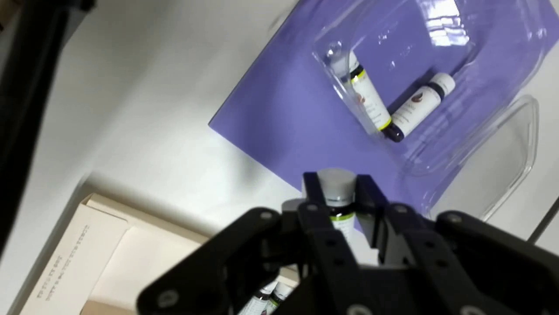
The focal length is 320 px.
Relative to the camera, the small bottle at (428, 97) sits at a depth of 30 centimeters.
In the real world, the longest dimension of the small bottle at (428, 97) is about 8 centimeters.
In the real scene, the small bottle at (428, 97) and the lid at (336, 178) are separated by 19 centimeters, point to point.
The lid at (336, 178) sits 16 centimeters from the camera.
